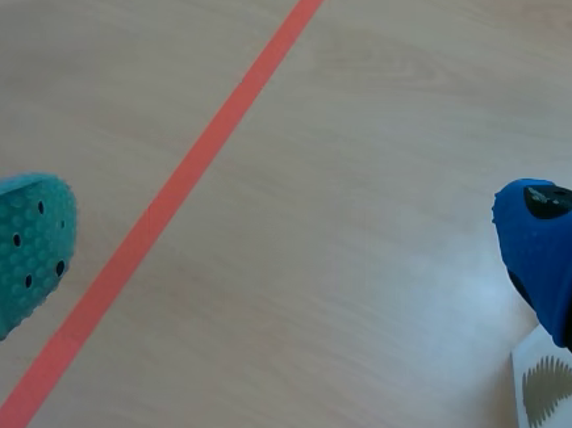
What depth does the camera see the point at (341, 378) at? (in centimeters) 30.2 cm
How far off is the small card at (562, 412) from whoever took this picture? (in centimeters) 21.9 cm
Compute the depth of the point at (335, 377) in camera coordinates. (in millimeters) 302 mm
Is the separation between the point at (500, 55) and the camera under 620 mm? Yep
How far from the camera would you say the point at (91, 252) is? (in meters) 0.358 m
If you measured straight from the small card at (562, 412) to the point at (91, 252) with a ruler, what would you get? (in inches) 11.5 in
